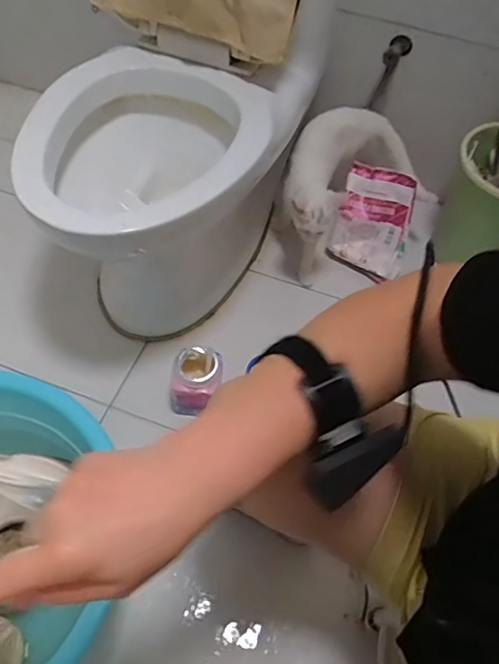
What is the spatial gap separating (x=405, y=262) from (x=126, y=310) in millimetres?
570

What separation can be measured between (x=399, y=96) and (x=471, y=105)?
0.578 ft

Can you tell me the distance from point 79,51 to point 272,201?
462 mm

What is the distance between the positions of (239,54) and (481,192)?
443 millimetres

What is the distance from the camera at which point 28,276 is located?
1107 millimetres

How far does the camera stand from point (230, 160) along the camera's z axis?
0.903 m

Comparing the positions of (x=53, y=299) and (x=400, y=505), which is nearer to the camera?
(x=400, y=505)

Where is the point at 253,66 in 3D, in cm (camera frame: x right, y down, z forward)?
(0.6, -40.7, 80.5)

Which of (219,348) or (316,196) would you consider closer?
(316,196)

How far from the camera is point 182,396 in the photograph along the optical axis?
2.812ft

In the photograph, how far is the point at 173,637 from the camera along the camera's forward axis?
2.541 feet

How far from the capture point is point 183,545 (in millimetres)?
314

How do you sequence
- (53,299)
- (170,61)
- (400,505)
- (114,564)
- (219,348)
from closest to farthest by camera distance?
(114,564)
(400,505)
(170,61)
(219,348)
(53,299)

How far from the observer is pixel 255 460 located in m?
0.328

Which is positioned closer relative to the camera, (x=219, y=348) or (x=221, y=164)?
(x=221, y=164)

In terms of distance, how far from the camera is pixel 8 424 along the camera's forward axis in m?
0.778

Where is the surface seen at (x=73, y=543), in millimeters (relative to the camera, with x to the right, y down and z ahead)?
(-99, 118, 296)

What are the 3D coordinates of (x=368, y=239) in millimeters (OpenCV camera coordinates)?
(238, -185, 1051)

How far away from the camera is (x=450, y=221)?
917 millimetres

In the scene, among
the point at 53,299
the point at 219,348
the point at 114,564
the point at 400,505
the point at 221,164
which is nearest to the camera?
the point at 114,564

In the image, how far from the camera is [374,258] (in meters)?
1.048

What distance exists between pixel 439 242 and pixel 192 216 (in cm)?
47.7

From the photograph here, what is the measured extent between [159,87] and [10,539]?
694mm
